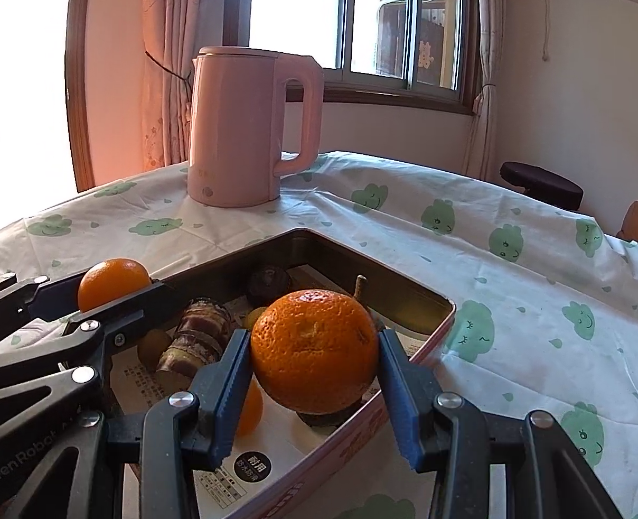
1. For this image, determine the depth of the spot at column 207, row 150. Give it in cm.
About 39.0 cm from the camera.
2. Tell me how far into the scene the spot at column 54, row 355 sits, measured from the camera. Give it in cm.
The depth is 7.3 cm.
3. Of the spot at column 169, row 153 and the spot at column 466, row 432, which lies nearer to the camera?
The spot at column 466, row 432, it seems.
4. Need to know if the spot at column 92, row 277 is further from the camera than the spot at column 478, row 32.
no
5. Estimate how far from the lens the spot at column 365, row 188 is. Give it in cm.
Roughly 42.9 cm from the viewpoint.
